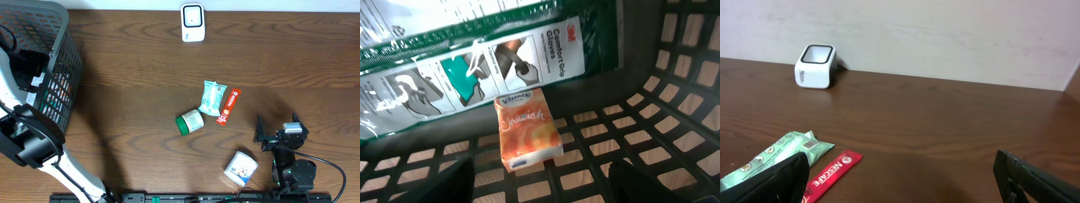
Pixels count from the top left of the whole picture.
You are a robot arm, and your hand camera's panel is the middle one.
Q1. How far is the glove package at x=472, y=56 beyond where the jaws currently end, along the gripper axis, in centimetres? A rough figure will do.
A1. ~9 centimetres

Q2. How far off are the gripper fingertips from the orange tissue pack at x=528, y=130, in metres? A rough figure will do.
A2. ~0.06 metres

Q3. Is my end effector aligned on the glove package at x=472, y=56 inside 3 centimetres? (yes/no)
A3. no

